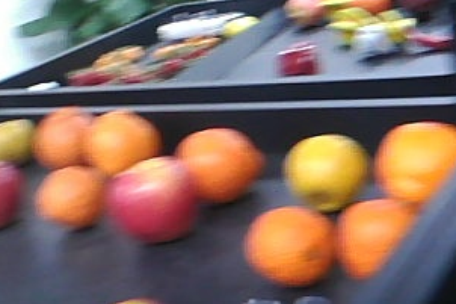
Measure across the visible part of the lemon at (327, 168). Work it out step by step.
Physical size: about 8.7 cm
Opposite edges: (298, 198), (355, 141)
Apparent size = sqrt((355 - 298)^2 + (198 - 141)^2) = 81 px
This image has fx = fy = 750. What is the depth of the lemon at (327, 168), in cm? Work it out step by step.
Depth = focal length * physical size / apparent size = 750 * 8.7 / 81 = 80.6 cm
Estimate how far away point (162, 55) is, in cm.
174.0
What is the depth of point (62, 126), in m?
1.115
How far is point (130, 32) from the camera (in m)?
1.894
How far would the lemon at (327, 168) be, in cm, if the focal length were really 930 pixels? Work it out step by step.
Depth = focal length * physical size / apparent size = 930 * 8.7 / 81 = 99.9 cm
